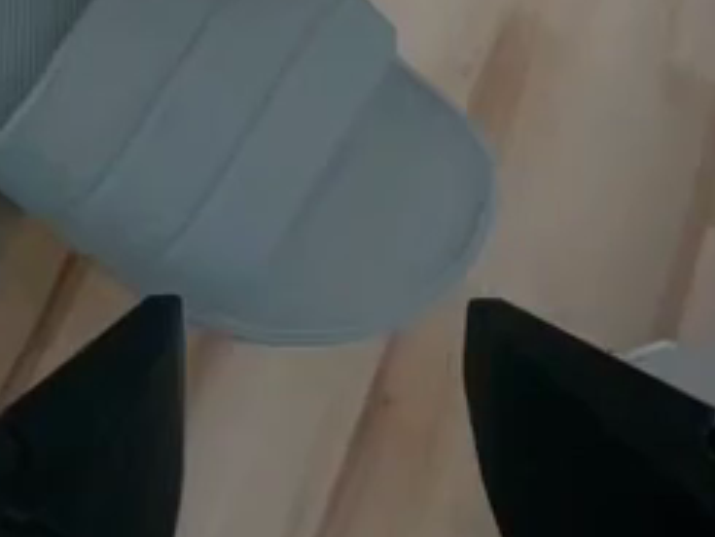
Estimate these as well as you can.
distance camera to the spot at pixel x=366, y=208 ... 27 centimetres.
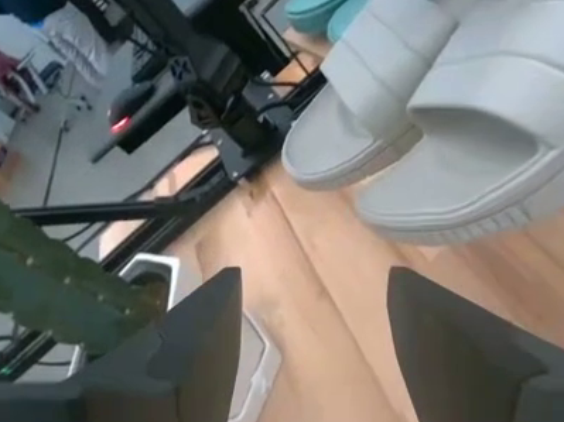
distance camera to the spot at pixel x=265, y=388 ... 43 centimetres.
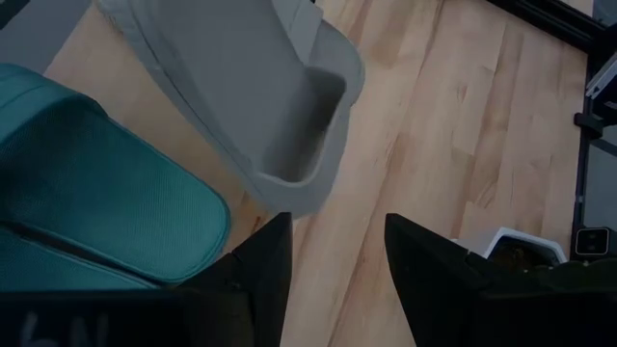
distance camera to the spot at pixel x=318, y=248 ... 42 centimetres.
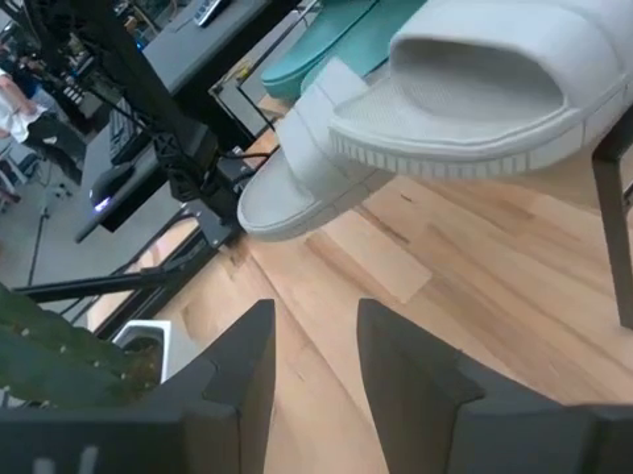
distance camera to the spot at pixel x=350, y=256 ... 50 centimetres.
